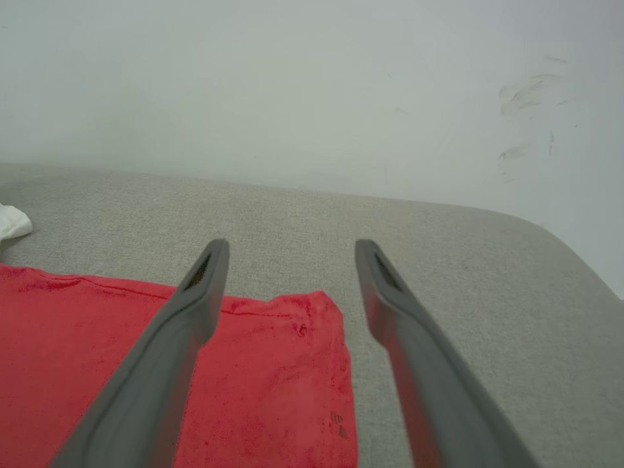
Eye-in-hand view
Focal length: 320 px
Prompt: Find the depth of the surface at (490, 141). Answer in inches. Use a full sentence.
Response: The camera sees the surface at (490, 141) at a depth of 21.3 in.

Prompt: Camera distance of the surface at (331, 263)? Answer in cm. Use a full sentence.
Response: The surface at (331, 263) is at a depth of 28.5 cm.

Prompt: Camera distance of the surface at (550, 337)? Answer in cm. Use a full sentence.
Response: The surface at (550, 337) is at a depth of 25.4 cm.

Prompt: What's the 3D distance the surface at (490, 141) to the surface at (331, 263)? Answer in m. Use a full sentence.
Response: The distance from the surface at (490, 141) to the surface at (331, 263) is 0.417 m.

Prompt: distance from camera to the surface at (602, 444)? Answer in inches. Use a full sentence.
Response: The depth of the surface at (602, 444) is 7.5 in.

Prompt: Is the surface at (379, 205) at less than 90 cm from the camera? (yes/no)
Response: Yes.

